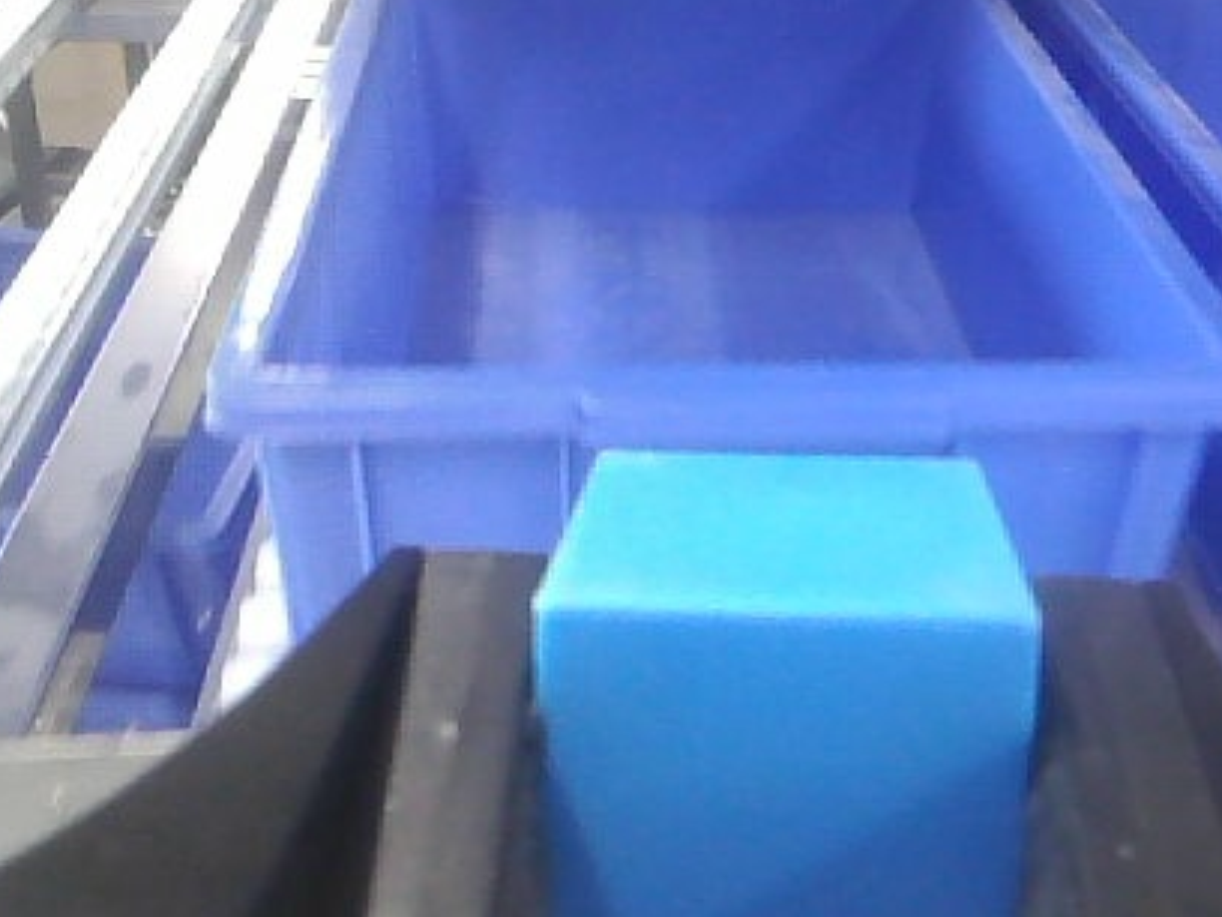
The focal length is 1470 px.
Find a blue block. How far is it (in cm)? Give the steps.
Pixel: (786, 690)
Edges: (546, 741), (1028, 757)
Apparent span = sqrt((1028 - 546)**2 + (757 - 741)**2) = 482 px
Physical span ~ 3.3 cm
Distance from the camera = focal length * physical span / apparent span = 1470 * 3.3 / 482 = 10.1 cm
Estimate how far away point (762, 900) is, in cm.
10.4
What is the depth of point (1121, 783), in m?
0.088
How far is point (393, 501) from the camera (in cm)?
50.4
